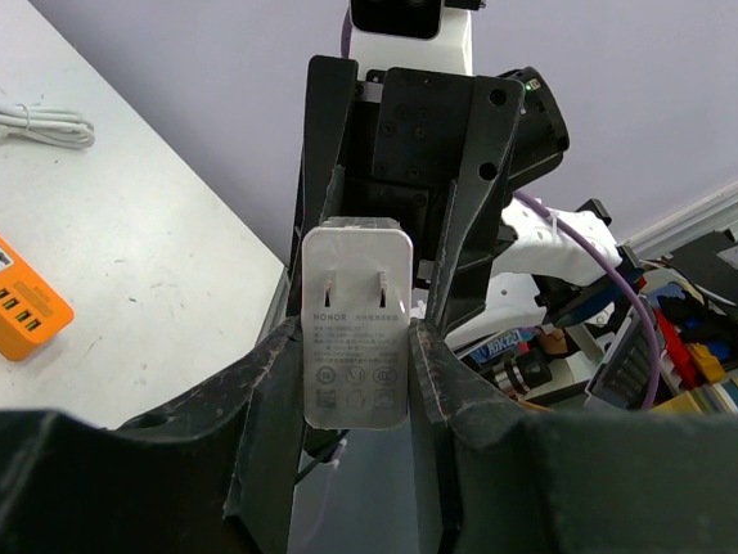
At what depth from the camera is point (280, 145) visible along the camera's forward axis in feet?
2.476

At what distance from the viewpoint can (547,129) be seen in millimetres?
290

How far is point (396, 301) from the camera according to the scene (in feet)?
0.446

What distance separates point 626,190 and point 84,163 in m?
0.757

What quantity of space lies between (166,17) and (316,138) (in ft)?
1.952

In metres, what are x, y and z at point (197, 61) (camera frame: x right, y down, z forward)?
(-0.237, -0.298, 0.693)

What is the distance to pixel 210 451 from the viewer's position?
0.211 feet

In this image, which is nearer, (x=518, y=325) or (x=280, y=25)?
(x=518, y=325)

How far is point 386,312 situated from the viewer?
5.34 inches

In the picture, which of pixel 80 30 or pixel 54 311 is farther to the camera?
pixel 80 30

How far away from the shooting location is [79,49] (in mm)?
682

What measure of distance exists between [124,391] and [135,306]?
96mm

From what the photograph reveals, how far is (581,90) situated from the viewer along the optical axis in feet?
2.306

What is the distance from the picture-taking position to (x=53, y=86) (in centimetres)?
57.8

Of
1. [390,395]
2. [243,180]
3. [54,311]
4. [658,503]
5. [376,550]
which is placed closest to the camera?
[658,503]

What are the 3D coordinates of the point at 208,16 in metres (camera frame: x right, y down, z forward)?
(-0.212, -0.346, 0.664)

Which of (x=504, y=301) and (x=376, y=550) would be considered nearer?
(x=504, y=301)

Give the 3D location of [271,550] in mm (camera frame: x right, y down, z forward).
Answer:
(-19, 54, 99)

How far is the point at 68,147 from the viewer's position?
1.788 ft

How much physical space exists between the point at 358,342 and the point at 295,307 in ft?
0.128

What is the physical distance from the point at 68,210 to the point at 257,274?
0.273 meters

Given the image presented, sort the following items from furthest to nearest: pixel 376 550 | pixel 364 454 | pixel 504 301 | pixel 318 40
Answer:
pixel 364 454
pixel 318 40
pixel 376 550
pixel 504 301

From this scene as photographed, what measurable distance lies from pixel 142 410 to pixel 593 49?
0.702 meters
